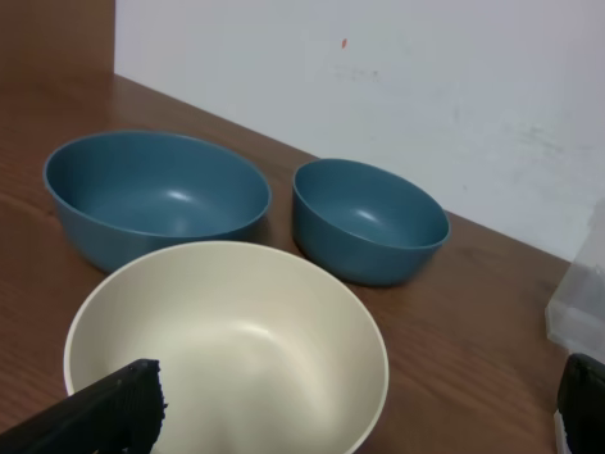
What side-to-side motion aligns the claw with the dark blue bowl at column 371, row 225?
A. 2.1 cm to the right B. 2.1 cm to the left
A
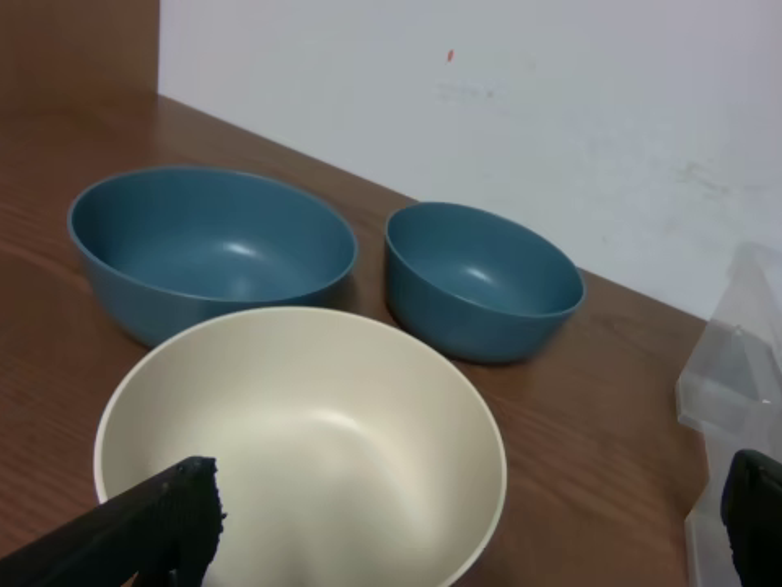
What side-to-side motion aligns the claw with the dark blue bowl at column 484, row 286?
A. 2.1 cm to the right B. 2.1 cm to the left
A
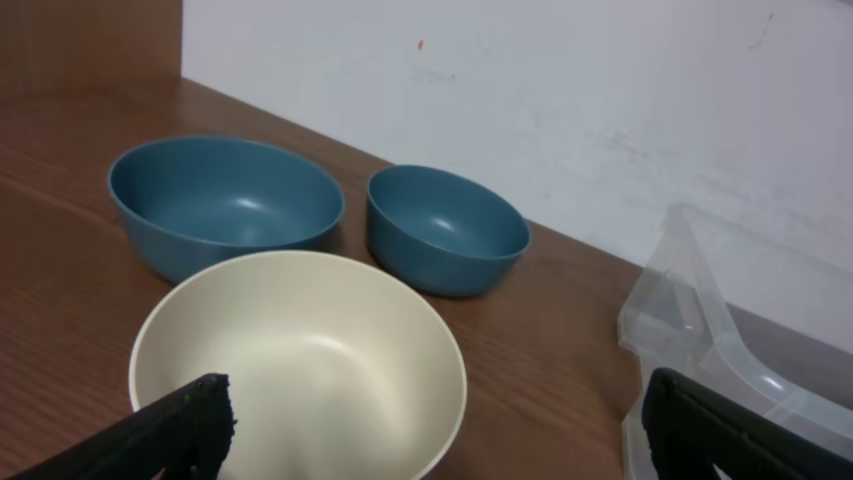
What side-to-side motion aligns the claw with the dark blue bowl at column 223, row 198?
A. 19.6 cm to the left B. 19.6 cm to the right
A
